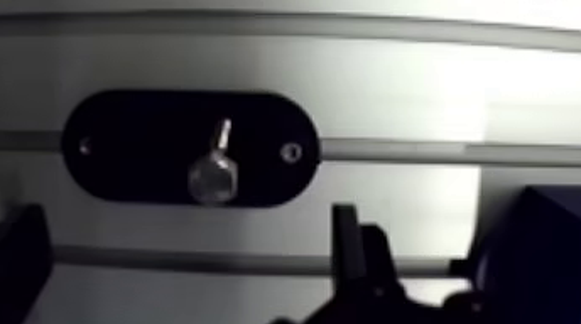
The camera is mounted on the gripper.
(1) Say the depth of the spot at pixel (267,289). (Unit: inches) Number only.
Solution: 10.7
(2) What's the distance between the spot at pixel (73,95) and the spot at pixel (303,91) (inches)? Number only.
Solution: 3.8
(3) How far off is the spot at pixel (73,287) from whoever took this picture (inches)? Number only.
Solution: 10.8
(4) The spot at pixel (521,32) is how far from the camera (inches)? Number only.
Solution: 10.2
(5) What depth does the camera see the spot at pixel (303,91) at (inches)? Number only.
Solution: 10.1
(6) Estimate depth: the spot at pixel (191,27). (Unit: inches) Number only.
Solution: 10.2
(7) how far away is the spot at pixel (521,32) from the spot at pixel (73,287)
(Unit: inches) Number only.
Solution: 8.8
